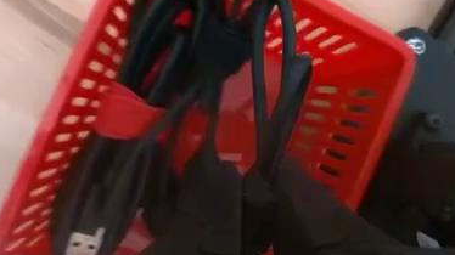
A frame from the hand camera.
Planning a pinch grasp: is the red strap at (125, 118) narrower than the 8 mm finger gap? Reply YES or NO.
NO
